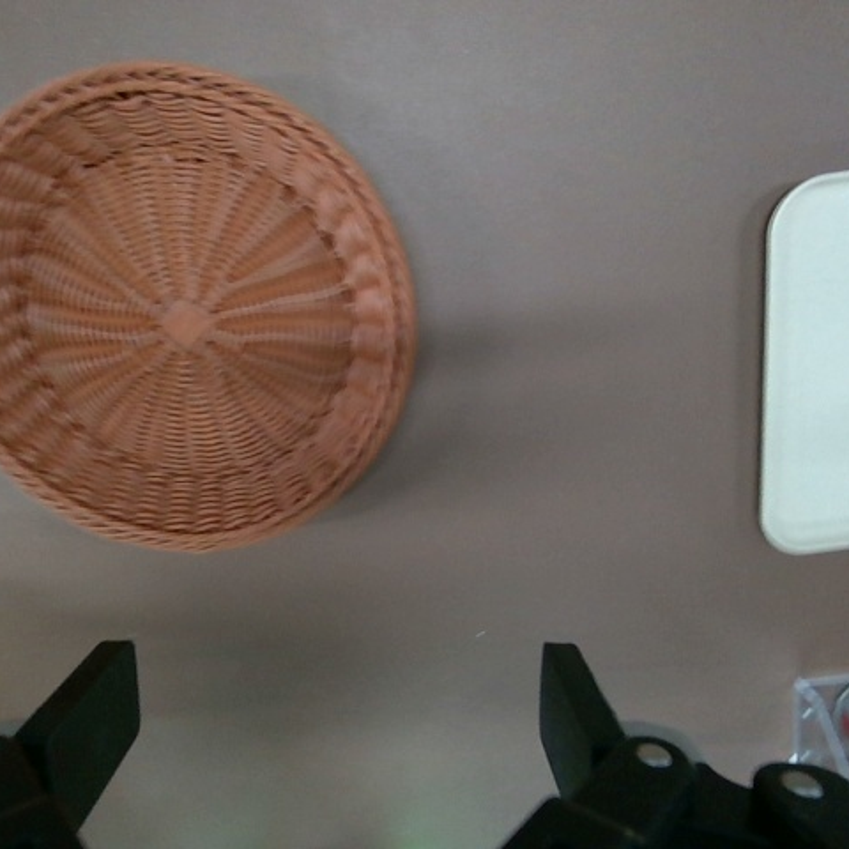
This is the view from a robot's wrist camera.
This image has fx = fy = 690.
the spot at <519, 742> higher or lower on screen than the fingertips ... lower
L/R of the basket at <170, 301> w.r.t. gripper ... left
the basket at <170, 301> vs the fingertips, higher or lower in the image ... higher
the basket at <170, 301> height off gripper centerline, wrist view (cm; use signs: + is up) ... 9.0
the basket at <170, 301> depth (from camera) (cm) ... 45.0
